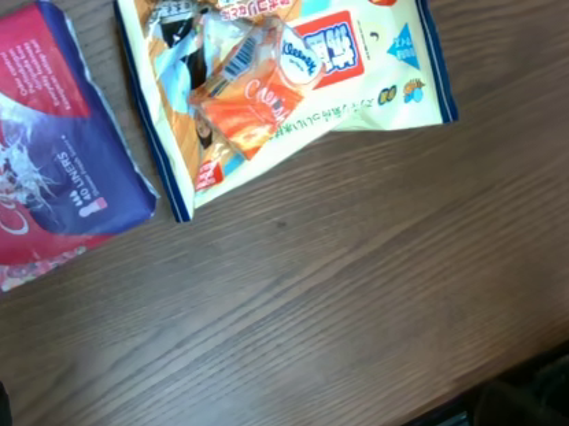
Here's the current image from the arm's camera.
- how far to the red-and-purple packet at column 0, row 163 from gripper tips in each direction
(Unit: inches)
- Left: 5.0 inches, up: 0.3 inches and forward: 6.4 inches.
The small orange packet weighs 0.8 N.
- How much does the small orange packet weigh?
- 0.8 N
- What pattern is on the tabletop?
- Brown wood grain
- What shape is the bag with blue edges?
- It is a roughly rectangular, flat bag.
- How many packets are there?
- Three packets
